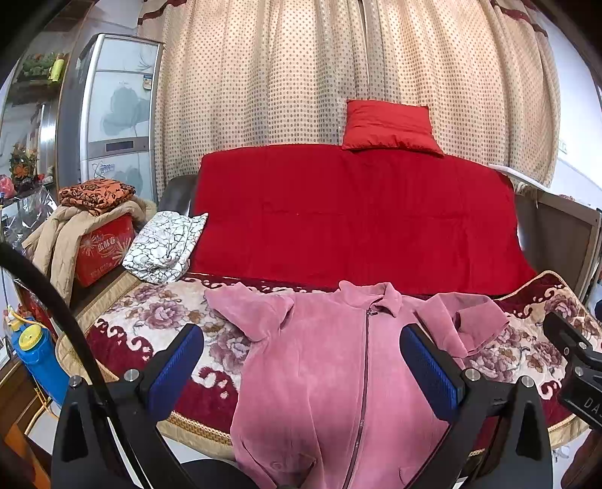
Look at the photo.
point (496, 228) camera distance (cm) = 63.0
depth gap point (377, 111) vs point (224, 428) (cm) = 62.1
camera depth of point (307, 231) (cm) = 77.2
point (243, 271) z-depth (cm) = 75.9
